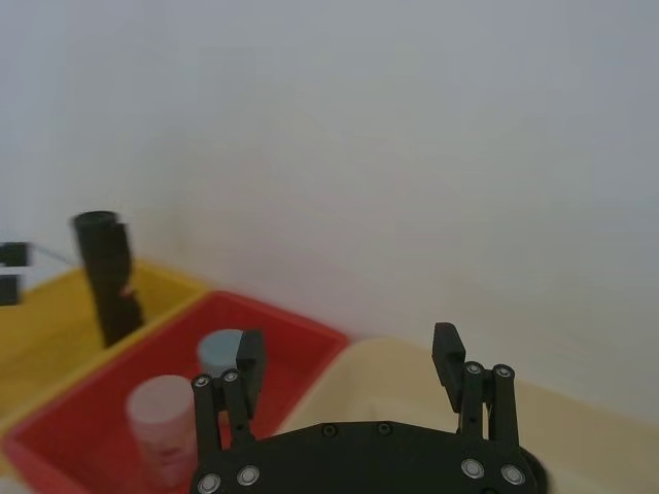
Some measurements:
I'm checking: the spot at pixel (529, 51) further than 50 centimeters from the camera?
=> no
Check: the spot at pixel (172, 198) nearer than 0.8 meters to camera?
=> yes
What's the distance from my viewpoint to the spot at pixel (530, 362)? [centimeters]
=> 35.3
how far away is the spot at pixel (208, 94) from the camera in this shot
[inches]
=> 15.4
